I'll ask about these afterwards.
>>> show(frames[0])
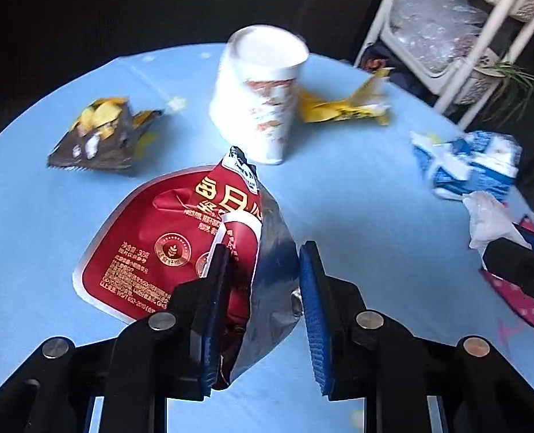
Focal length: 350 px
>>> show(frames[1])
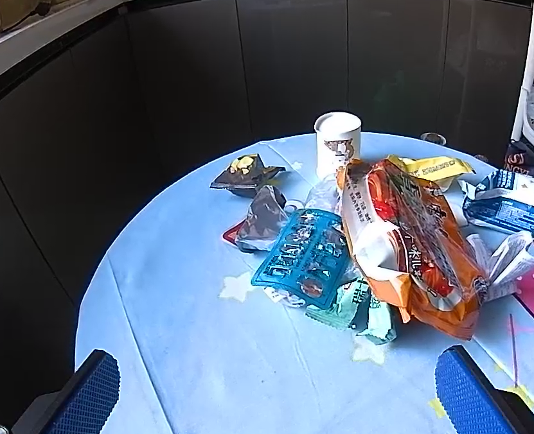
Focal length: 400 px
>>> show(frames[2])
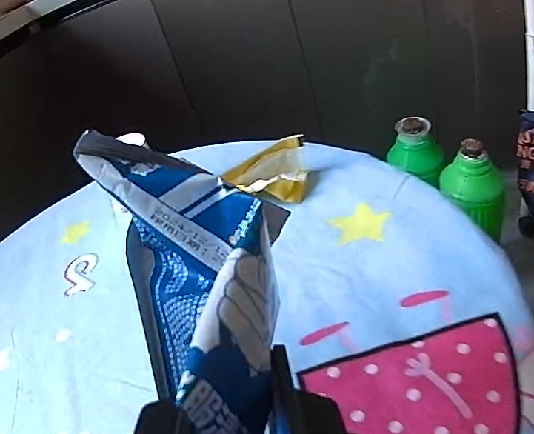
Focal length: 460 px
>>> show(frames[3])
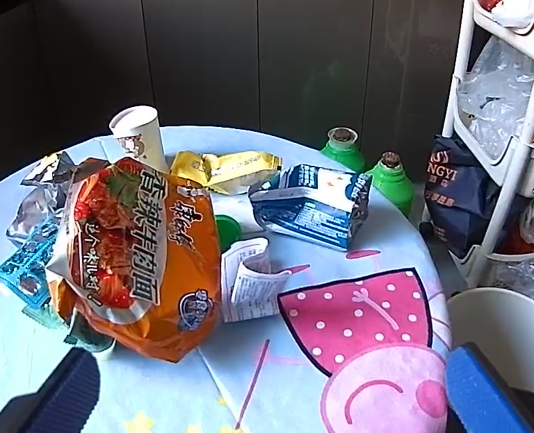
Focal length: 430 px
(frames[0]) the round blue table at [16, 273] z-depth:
0.175 metres
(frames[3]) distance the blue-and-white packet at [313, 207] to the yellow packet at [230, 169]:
0.111 metres
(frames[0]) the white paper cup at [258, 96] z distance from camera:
0.223 metres
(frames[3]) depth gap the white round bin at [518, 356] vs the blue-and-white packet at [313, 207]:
0.085 metres
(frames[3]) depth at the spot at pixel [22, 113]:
0.981 metres
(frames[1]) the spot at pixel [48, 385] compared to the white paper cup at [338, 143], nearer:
the white paper cup at [338, 143]
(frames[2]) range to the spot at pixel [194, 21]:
0.990 metres
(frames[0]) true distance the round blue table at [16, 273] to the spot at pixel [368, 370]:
0.202 metres
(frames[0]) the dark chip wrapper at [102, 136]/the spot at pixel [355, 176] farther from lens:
the spot at pixel [355, 176]
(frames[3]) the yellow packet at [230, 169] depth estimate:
0.450 metres
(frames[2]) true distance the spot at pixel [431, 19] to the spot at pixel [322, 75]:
0.299 metres
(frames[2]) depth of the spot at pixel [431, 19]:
0.943 metres
